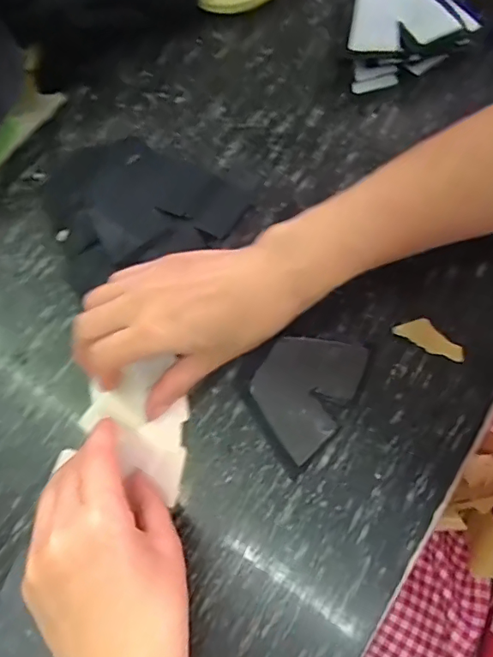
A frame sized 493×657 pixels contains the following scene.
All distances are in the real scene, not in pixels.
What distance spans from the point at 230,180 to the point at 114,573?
270mm

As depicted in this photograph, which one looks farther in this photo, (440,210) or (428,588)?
(428,588)

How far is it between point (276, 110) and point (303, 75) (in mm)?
42

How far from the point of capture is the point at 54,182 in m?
0.39

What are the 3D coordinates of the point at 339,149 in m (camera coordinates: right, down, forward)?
(0.072, -0.137, 0.389)

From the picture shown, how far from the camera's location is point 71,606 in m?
0.23

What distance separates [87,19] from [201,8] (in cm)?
9.6

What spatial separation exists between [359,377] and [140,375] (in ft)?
0.47

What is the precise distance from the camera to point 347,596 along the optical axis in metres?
0.30

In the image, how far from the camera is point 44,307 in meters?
0.36

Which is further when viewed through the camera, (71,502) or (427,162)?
(427,162)

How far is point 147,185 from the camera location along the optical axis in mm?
373

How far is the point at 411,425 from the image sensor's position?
32.8 centimetres

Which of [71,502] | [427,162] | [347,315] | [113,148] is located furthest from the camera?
[113,148]

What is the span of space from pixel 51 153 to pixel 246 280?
0.23 metres

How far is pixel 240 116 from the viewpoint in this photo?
1.316ft

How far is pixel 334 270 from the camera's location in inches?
11.43

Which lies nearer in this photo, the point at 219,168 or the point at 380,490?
the point at 380,490

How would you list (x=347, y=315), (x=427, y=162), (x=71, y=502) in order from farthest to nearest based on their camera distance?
(x=347, y=315) > (x=427, y=162) > (x=71, y=502)

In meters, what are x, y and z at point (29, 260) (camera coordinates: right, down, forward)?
(-0.156, -0.049, 0.373)

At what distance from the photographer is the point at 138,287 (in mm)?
293

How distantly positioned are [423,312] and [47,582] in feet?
0.87

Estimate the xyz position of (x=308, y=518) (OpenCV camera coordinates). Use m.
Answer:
(0.037, 0.115, 0.315)
